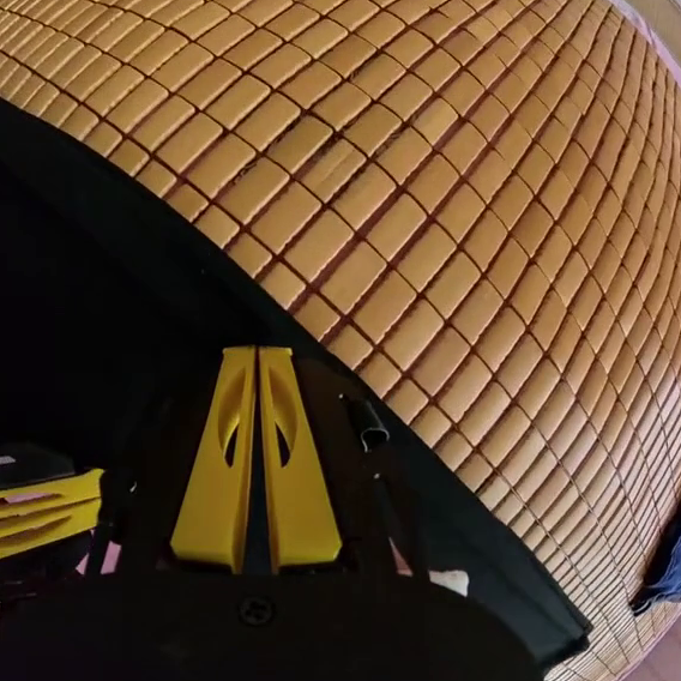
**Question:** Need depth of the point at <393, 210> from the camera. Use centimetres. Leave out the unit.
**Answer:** 17.6

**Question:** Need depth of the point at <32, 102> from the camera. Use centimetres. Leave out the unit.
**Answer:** 12.2

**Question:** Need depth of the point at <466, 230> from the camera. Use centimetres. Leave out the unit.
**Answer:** 18.7

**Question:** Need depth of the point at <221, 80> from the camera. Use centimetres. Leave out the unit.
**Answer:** 15.2

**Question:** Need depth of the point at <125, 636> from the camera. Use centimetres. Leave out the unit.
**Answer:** 3.2

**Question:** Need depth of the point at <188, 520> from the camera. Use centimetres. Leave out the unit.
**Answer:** 5.7

